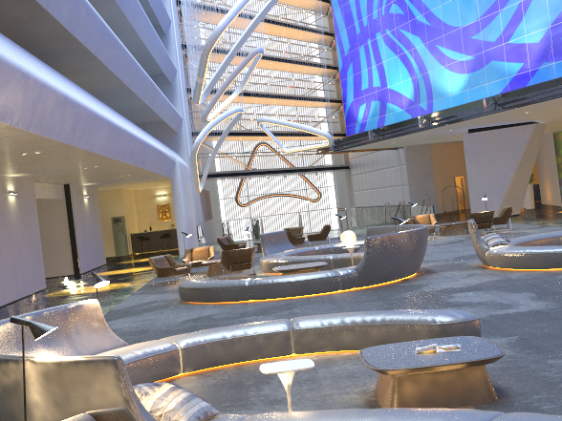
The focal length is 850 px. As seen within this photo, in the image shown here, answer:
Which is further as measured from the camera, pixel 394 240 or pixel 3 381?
pixel 394 240

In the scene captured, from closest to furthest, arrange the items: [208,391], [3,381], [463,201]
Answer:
[3,381], [208,391], [463,201]

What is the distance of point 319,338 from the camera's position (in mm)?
9917

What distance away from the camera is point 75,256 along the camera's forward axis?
31521 mm

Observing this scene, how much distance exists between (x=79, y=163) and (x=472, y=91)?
60.9 ft

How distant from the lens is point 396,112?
41.2m

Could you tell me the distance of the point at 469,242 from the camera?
2501cm

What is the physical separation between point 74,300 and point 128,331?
761cm

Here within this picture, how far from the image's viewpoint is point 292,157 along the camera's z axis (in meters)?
58.9

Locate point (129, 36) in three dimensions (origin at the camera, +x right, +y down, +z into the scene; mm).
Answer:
(-6135, -7044, 34087)

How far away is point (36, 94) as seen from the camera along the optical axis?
13323 mm

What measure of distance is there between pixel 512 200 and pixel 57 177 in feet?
68.5

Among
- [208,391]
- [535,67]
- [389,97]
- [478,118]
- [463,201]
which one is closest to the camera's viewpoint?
[208,391]

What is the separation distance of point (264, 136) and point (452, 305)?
44.4 meters

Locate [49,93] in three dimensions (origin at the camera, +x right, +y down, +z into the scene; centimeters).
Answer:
(-387, -196, 1400)

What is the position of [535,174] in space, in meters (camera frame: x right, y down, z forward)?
(18.39, -2.63, 61.96)

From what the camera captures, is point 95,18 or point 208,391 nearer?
point 208,391

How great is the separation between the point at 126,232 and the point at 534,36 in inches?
906

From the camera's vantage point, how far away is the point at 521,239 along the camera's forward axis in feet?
62.3

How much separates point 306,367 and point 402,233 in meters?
10.6

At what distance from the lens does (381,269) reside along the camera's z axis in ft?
53.7

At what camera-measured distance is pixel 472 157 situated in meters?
38.8

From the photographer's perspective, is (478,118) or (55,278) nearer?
(55,278)
